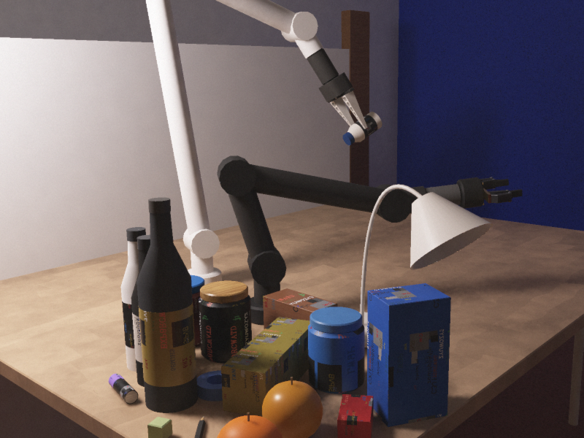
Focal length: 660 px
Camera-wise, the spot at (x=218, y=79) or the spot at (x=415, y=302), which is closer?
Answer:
the spot at (x=415, y=302)
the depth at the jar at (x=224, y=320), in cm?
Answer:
107 centimetres
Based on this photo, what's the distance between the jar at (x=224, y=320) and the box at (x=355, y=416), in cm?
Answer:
31 centimetres
